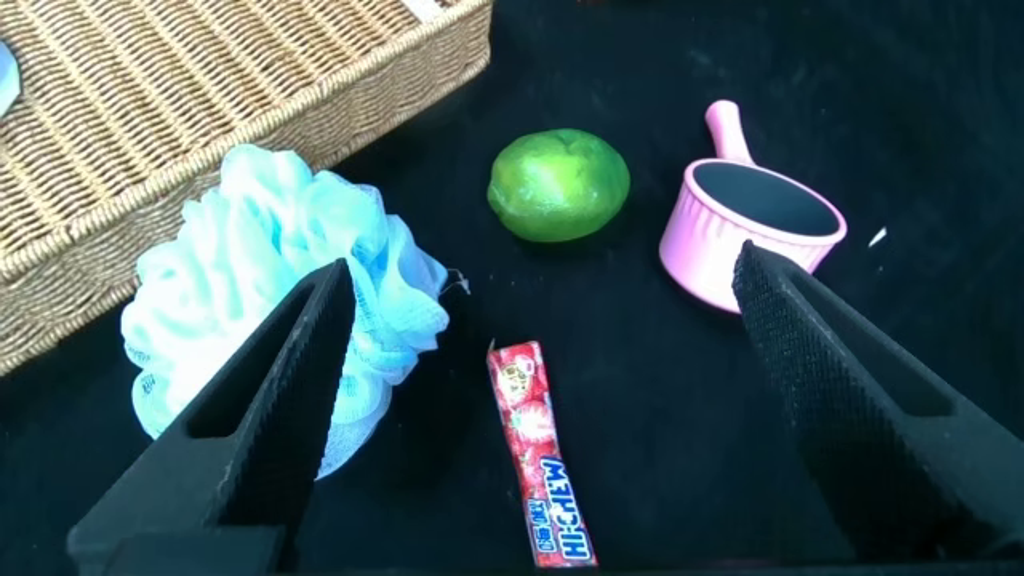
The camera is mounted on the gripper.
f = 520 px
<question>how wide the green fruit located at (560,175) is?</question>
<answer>Maybe 7.9 centimetres.</answer>
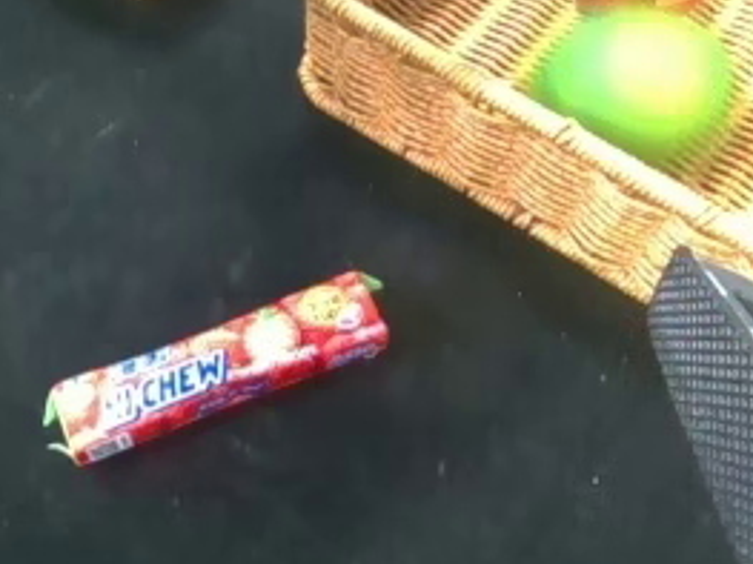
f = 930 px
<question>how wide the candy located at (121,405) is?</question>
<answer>Maybe 2.9 centimetres.</answer>
